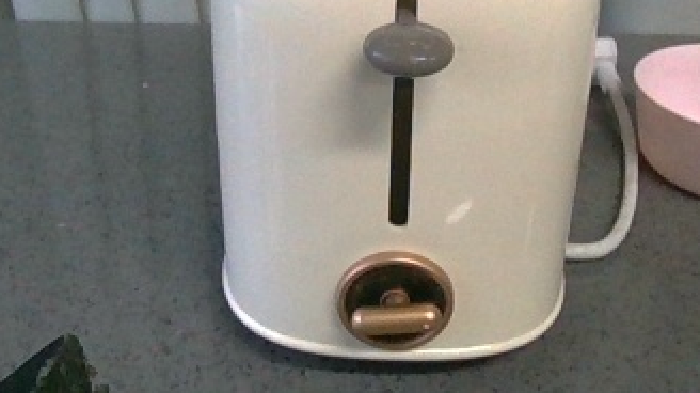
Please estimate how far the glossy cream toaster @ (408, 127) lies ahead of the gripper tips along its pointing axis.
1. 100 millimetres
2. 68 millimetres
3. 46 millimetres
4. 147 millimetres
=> 4
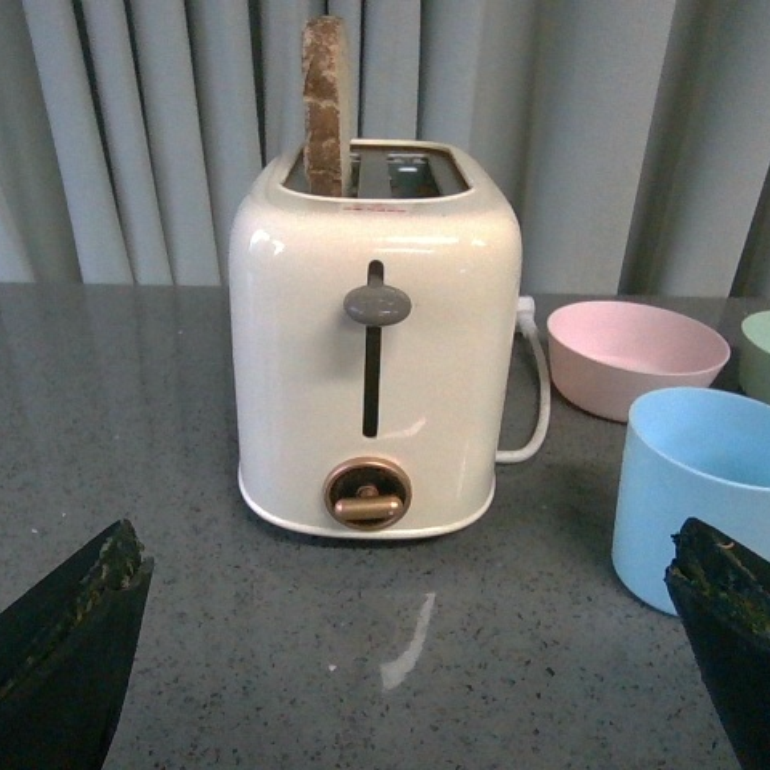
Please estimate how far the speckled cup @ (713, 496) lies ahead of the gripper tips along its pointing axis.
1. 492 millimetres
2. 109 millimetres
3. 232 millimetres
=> 2
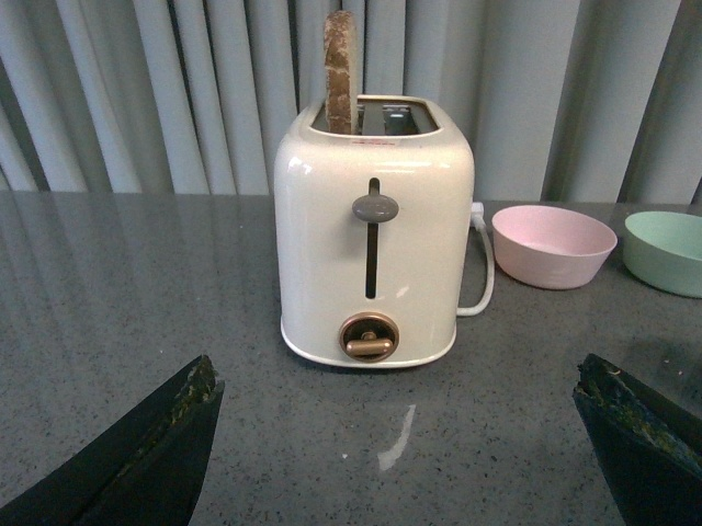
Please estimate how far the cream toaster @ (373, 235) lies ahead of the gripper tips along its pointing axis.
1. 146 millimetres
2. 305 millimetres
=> 1
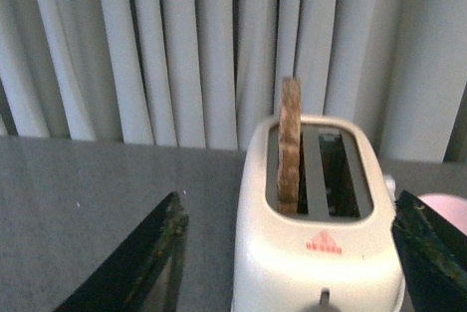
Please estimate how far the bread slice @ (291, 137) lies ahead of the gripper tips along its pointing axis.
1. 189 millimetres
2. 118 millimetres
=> 1
